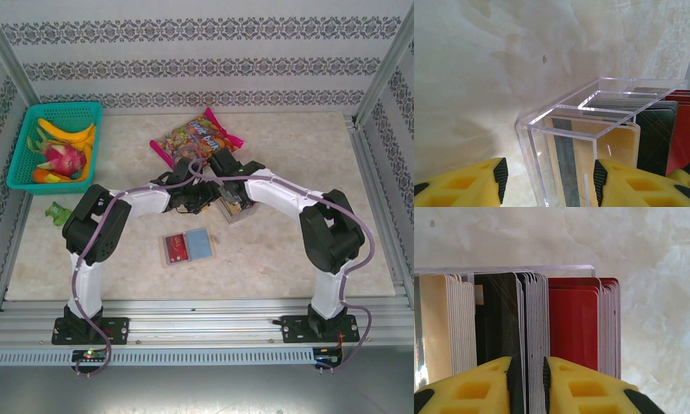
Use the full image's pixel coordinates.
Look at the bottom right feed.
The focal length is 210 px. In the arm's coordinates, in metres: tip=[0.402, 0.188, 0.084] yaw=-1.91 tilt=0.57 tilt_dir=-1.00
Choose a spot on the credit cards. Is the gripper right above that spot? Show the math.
Credit cards: at (572, 322)
Going straight down, the gripper lands at: (527, 364)
Error right in the image: about 0.021 m
Error up in the image: about 0.018 m
Image right, in the arm's axes = (cos(yaw), sin(yaw)) = (cos(-1.91), sin(-1.91)) = (-0.333, -0.943)
Image up, in the arm's axes = (-sin(yaw), cos(yaw)) = (0.943, -0.333)
Move = error right * image right + error up * image up = 0.021 * (-0.333, -0.943) + 0.018 * (0.943, -0.333) = (0.010, -0.026) m
New position = tip + move = (0.402, 0.188) + (0.010, -0.026) = (0.412, 0.162) m
Length of the move = sqrt(0.010^2 + (-0.026)^2) = 0.028 m
Lined up (within 0.02 m)? 0.028 >= 0.02, so no
